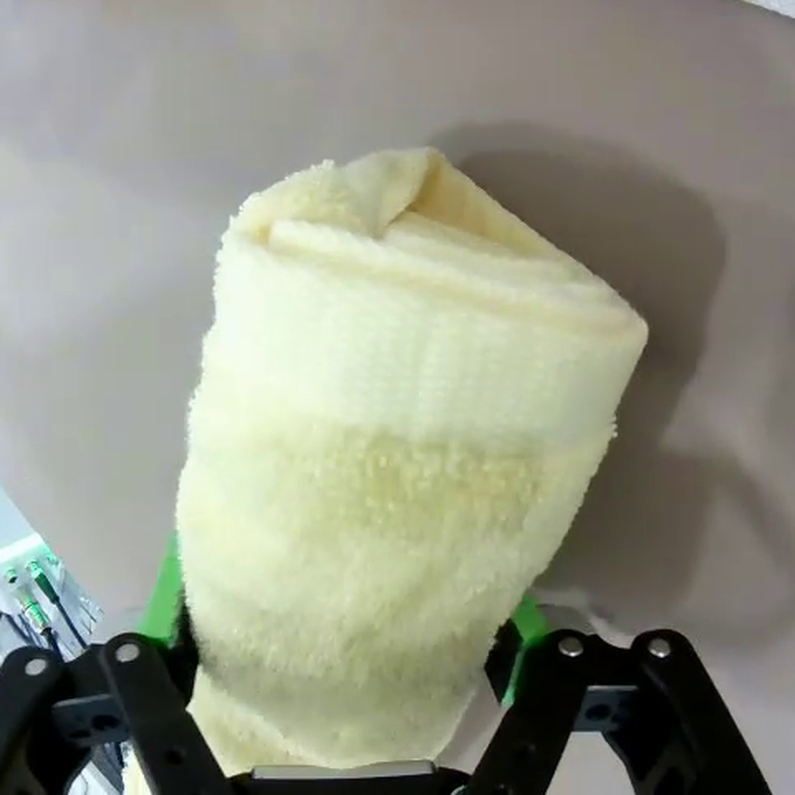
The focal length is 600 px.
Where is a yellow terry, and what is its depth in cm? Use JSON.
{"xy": [393, 499], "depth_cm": 9.3}
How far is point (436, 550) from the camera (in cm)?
9.6
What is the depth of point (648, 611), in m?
0.127
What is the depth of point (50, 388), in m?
0.283
